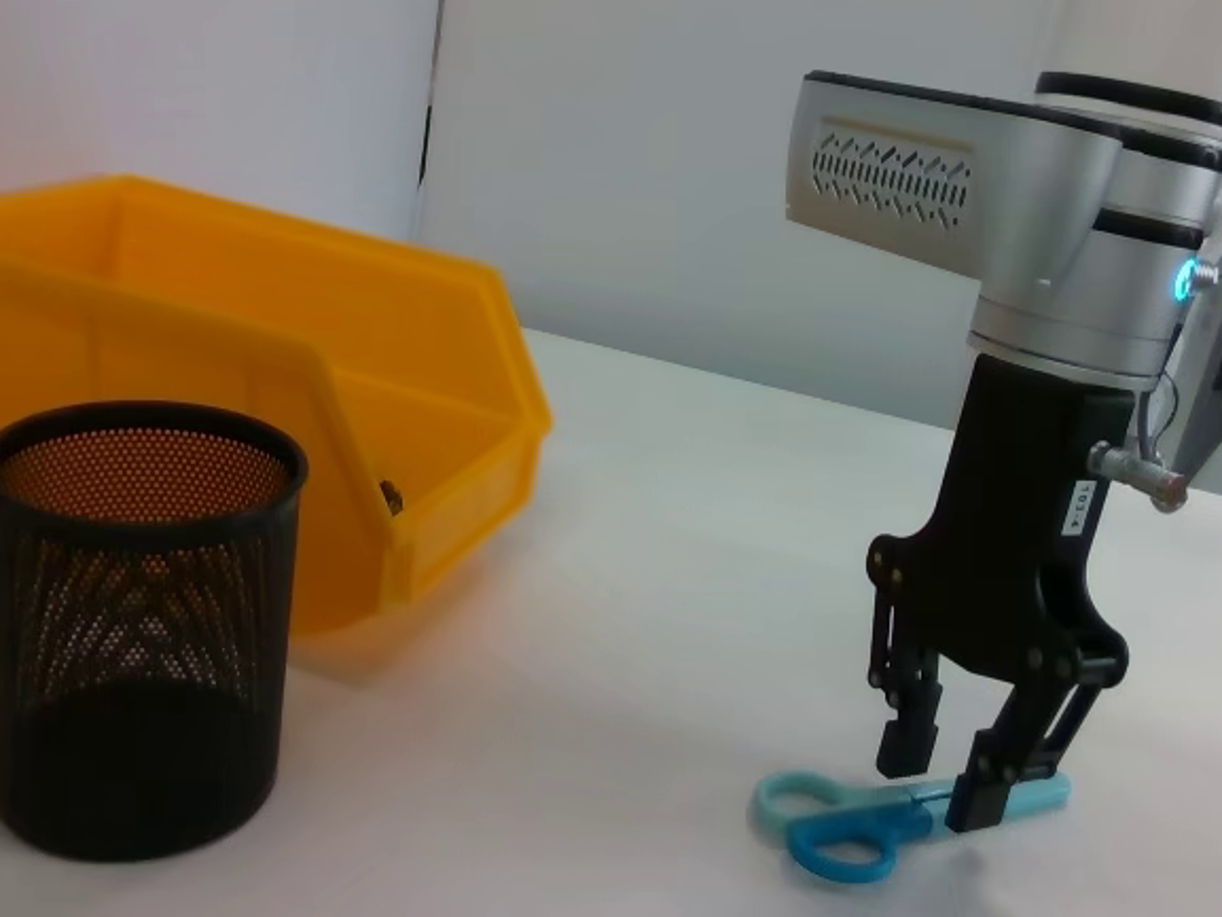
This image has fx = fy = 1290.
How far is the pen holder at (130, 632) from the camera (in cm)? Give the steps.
Real size ≈ 13.0 cm
Edge pixels: (153, 401), (153, 858)
Size in the image = 858 - 401 = 457 px
Distance from the camera = focal length * real size / size in the image = 1290 * 13.0 / 457 = 36.7 cm
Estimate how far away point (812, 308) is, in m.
0.863
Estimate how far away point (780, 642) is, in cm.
53.1
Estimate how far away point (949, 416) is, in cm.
86.9
